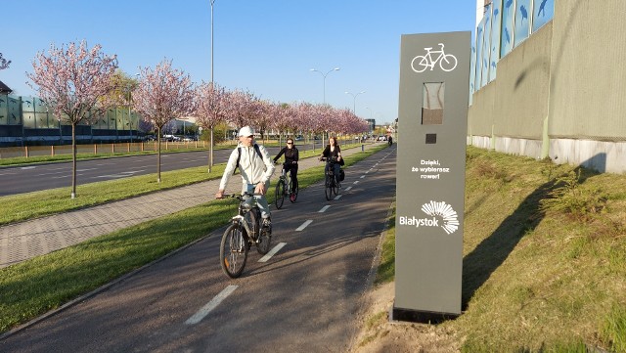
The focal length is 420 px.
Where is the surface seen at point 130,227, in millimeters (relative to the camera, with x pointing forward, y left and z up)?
(9156, 3945, -1100)

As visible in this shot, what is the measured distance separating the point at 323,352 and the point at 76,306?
9.95ft

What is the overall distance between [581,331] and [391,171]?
20427 millimetres

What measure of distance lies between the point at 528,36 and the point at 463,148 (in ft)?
47.6

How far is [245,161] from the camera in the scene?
21.6 ft

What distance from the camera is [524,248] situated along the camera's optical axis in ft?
16.2

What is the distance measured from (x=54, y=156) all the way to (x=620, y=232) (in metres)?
42.3

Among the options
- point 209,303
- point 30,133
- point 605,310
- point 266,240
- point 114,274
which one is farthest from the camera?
point 30,133

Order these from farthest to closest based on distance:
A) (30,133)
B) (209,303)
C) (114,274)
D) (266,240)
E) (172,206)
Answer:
(30,133)
(172,206)
(266,240)
(114,274)
(209,303)

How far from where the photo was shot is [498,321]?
3.72 metres

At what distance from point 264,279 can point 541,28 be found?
12.4 m

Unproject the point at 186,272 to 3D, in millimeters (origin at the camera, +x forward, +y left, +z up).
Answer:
(6129, 1834, -1388)

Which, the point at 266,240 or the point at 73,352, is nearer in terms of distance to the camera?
the point at 73,352

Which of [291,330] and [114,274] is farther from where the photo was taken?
[114,274]

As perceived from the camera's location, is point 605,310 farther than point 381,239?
No

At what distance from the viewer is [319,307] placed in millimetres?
4895

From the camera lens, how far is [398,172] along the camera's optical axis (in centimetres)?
425

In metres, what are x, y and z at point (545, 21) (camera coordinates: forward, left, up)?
(13.51, -7.41, 4.96)

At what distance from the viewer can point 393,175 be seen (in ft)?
69.1

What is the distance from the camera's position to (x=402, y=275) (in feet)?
14.2

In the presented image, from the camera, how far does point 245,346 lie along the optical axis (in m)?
3.94

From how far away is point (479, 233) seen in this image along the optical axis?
6551 mm

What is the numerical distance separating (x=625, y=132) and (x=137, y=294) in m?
7.83
